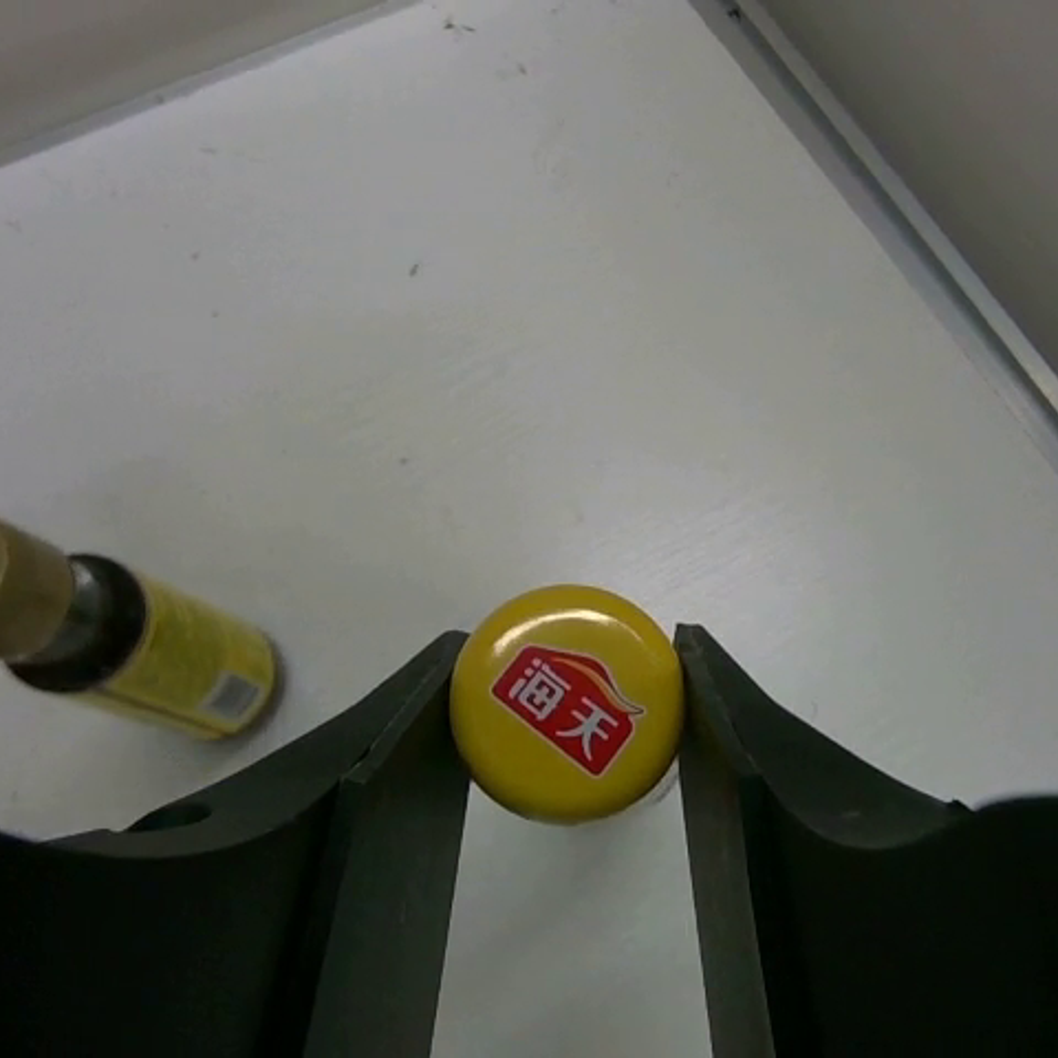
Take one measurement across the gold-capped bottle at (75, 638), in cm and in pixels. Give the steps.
Real size: about 3.5 cm
Endpoints: (55, 693), (106, 558)
Apparent size = sqrt((106 - 55)^2 + (693 - 558)^2) = 144 px
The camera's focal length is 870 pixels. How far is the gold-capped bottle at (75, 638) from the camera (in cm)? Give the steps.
Depth = focal length * real size / apparent size = 870 * 3.5 / 144 = 21.1 cm
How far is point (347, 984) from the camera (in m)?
0.073
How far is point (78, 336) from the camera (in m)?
0.363
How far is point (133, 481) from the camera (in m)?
0.343
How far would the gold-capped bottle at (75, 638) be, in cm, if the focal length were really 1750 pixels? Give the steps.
Depth = focal length * real size / apparent size = 1750 * 3.5 / 144 = 42.5 cm
